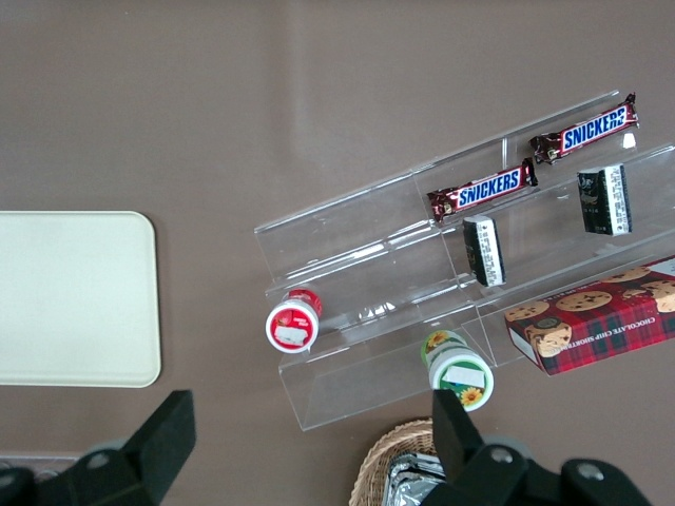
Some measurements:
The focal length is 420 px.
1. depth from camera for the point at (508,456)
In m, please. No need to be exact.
0.10 m.
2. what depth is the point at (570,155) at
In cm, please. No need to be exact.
54 cm.
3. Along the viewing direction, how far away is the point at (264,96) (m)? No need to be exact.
0.56 m.
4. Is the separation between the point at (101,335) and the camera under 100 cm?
Yes.
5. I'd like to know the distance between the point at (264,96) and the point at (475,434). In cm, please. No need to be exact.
54 cm.
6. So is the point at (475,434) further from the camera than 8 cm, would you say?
Yes.
